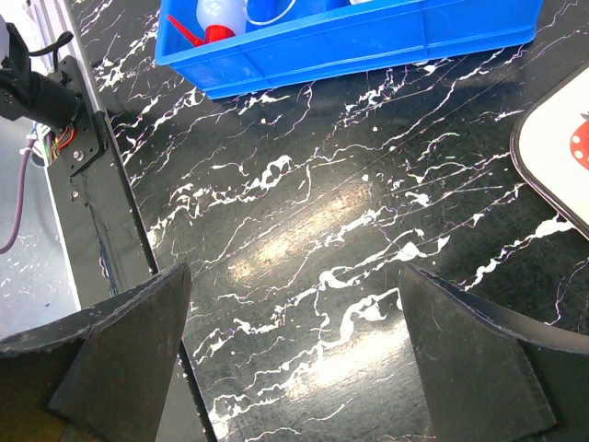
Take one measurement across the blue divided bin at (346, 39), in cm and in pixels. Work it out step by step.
Physical size ≈ 31.1 cm
Opposite edges: (155, 49), (485, 49)
Apparent size = 485 - 155 = 330 px
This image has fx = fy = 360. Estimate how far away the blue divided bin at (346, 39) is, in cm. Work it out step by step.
Distance from the camera = focal length · physical size / apparent size = 360 · 31.1 / 330 = 33.9 cm
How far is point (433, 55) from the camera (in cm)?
32.5
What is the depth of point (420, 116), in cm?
33.1
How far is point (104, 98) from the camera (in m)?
0.518
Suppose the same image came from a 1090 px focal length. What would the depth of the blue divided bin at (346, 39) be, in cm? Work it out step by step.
Distance from the camera = focal length · physical size / apparent size = 1090 · 31.1 / 330 = 102.7 cm
